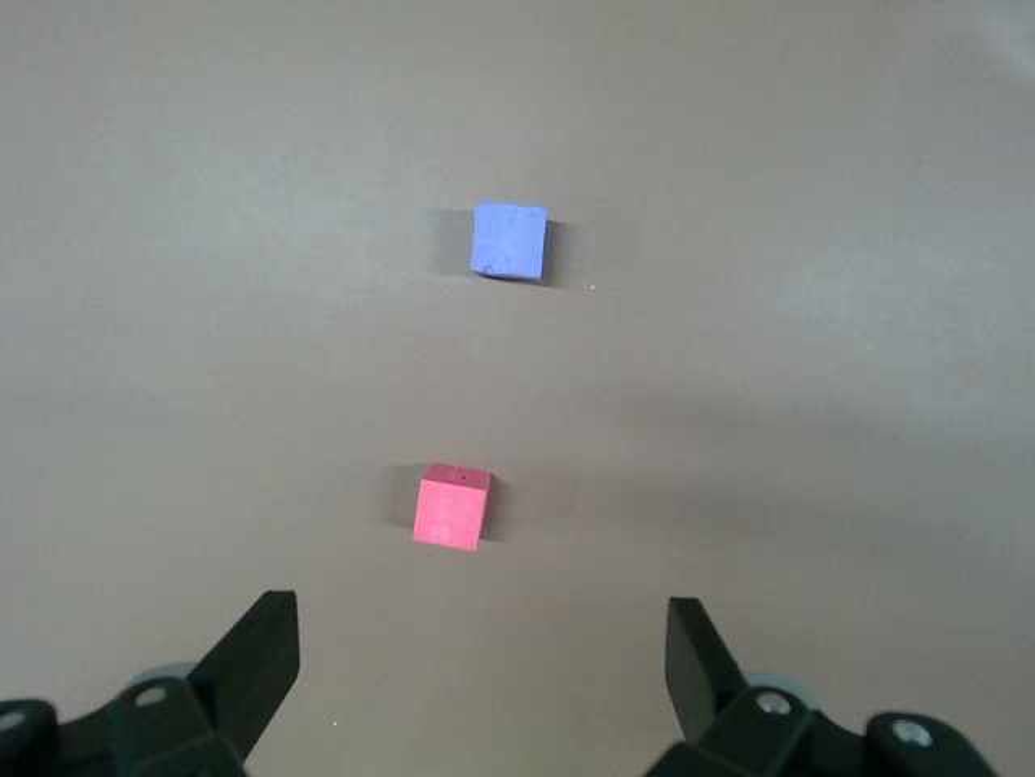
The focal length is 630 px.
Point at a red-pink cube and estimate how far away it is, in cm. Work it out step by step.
Position in the image: (450, 509)
Edges: (443, 547), (458, 467)
Apparent span = √((458 − 443)² + (547 − 467)²) = 81 px
True span ≈ 7.6 cm
Distance from the camera = focal length × true span ÷ apparent span = 630 × 7.6 ÷ 81 = 59.1 cm
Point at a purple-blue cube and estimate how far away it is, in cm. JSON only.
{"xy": [510, 242], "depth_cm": 53.6}
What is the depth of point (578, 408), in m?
0.61
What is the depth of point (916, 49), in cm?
56.3
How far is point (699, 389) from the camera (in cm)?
60.8
